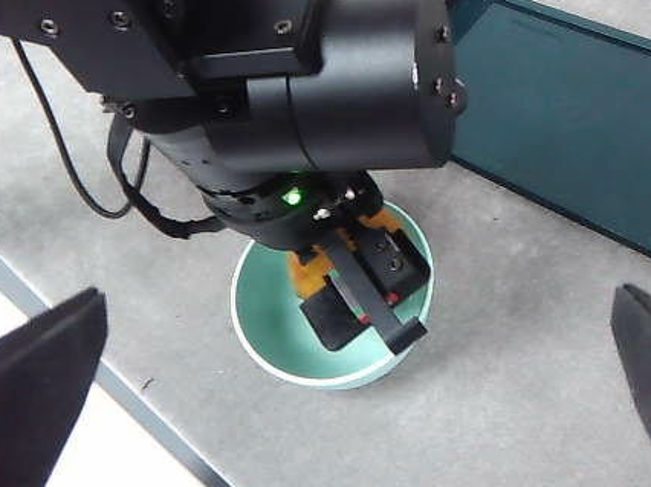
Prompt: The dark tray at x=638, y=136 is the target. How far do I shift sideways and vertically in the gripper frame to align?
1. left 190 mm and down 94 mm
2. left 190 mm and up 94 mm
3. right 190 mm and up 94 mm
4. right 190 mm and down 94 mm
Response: 4.

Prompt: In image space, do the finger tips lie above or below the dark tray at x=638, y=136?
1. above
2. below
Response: 2.

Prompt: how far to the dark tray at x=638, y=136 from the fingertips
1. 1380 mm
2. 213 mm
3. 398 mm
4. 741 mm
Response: 3.

